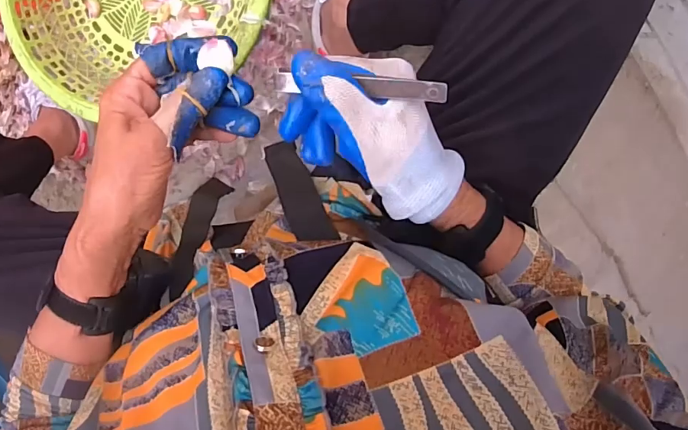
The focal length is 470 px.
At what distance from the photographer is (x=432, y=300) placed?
26.4cm

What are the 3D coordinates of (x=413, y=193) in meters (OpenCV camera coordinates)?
(0.044, -0.013, 0.297)

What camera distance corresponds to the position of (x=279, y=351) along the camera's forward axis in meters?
0.26

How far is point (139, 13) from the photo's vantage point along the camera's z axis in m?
0.51

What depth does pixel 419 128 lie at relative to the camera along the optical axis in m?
0.29

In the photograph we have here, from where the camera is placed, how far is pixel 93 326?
0.31 m

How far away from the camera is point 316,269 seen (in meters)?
0.30

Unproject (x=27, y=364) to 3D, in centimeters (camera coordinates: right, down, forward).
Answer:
(-24.0, 13.0, 30.0)

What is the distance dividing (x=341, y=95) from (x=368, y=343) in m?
0.14

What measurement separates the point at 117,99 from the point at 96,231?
0.298 ft

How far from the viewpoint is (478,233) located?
31.5cm

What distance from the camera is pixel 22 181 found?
0.53 metres

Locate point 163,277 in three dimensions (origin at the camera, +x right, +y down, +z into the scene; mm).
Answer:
(-144, 53, 362)

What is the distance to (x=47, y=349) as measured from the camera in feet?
1.00

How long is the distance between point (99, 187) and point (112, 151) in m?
0.03
